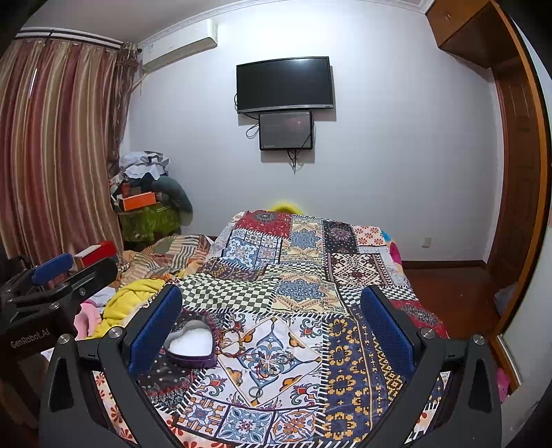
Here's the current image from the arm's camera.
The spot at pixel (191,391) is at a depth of twenty-four centimetres.
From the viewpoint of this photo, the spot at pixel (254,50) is one hundred thirty-one centimetres away.
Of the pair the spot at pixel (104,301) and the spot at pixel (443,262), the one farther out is the spot at pixel (443,262).
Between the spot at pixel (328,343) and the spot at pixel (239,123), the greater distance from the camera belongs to the spot at pixel (239,123).
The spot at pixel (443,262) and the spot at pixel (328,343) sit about one hundred ninety centimetres from each other.
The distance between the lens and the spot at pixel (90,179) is one hundred thirty-six centimetres.
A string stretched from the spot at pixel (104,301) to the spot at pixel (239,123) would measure one hundred fifty-two centimetres.
